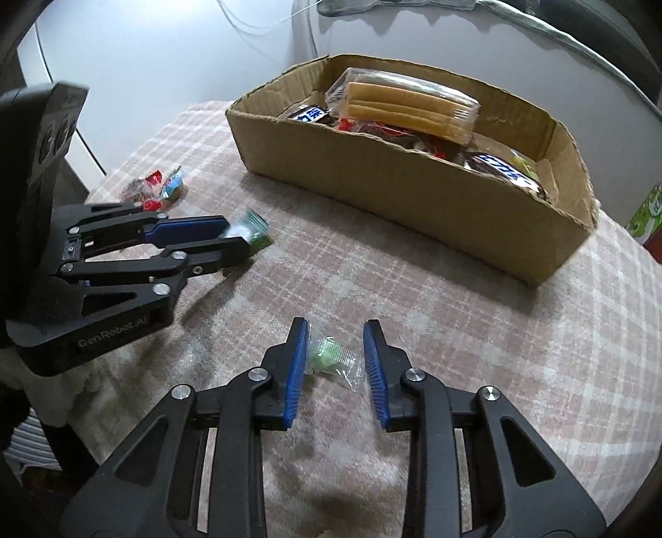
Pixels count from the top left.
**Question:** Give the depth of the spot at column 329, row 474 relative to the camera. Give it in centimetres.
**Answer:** 8.8 cm

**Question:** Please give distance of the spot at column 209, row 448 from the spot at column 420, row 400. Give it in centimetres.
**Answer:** 11.1 cm

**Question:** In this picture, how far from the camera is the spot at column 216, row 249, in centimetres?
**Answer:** 13.2 cm

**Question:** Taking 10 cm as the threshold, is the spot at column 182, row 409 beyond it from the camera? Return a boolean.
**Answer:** False

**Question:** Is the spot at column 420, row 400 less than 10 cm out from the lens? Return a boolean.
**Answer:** True

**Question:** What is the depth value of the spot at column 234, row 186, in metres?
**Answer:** 0.199 m

